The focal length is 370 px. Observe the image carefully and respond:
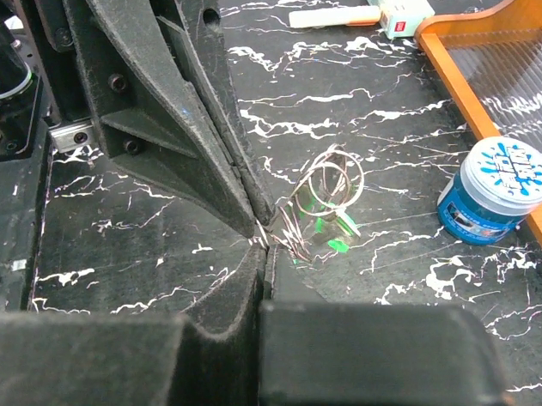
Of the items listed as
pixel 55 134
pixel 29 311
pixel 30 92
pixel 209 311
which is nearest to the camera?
pixel 209 311

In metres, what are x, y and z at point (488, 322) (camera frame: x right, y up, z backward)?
(0.169, -0.093, -0.280)

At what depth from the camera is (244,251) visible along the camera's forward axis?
0.312 metres

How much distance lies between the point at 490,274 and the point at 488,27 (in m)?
0.322

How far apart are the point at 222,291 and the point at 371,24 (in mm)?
491

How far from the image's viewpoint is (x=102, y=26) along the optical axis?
0.401 ft

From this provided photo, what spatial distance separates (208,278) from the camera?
30.0 centimetres

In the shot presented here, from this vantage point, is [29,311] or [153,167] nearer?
[153,167]

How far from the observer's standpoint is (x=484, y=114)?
1.205 feet

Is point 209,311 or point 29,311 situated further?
point 29,311

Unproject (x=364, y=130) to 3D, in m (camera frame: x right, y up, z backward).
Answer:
(0.098, 0.076, -0.387)

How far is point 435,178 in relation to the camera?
1.161 ft

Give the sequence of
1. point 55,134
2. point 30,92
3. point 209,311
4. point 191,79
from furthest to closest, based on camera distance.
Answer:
1. point 30,92
2. point 55,134
3. point 191,79
4. point 209,311

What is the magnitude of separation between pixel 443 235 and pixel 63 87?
0.299m

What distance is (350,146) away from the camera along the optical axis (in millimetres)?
376

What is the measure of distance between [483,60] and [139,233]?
0.440m

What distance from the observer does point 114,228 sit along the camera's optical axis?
0.324 meters

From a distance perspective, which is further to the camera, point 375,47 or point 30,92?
point 375,47

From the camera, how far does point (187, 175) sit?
0.516 feet

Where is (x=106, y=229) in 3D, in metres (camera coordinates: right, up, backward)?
(-0.140, -0.023, -0.324)

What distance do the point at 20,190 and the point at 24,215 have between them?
0.096 ft

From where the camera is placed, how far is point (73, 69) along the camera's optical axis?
0.525 ft

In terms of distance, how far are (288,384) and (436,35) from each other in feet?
1.657
